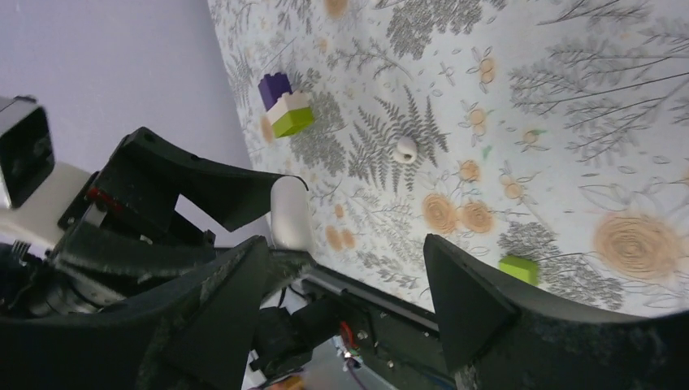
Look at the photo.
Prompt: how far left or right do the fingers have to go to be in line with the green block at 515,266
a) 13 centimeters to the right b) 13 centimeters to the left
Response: a) 13 centimeters to the right

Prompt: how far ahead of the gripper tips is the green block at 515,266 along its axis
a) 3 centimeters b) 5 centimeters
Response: b) 5 centimeters

